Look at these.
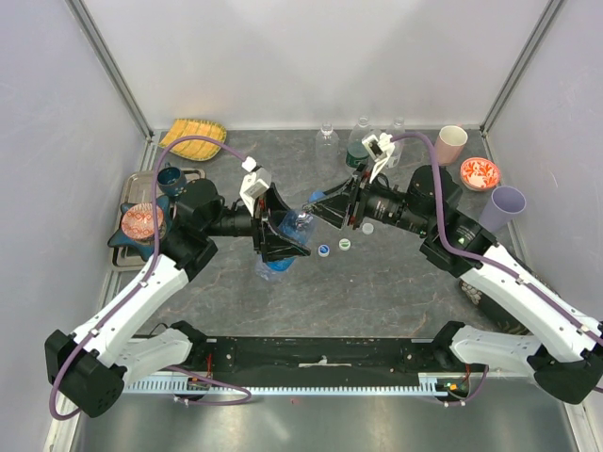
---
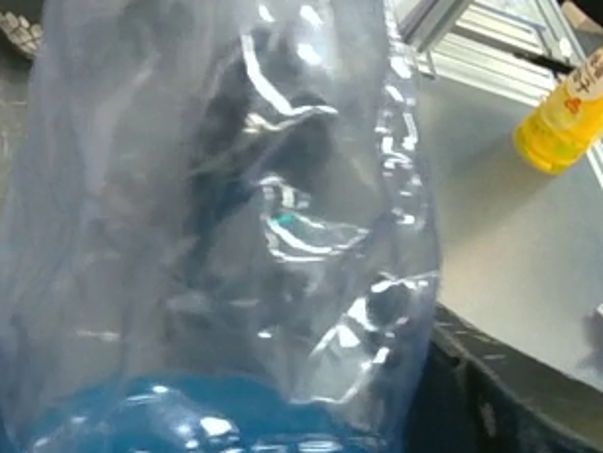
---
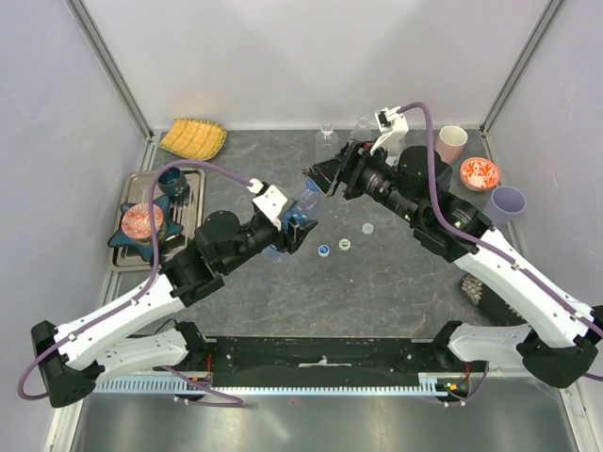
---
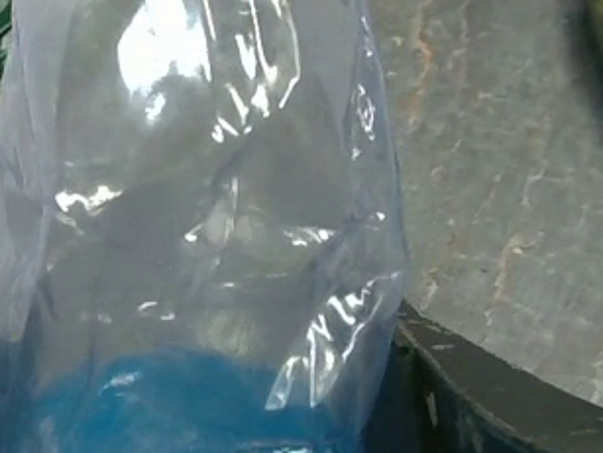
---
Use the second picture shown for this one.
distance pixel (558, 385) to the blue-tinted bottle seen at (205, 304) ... 1.7 inches
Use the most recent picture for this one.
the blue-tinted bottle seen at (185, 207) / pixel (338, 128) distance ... 0.8 inches
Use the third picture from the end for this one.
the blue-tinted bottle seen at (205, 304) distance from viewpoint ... 3.3 inches
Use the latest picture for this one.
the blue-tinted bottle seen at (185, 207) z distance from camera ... 3.2 inches
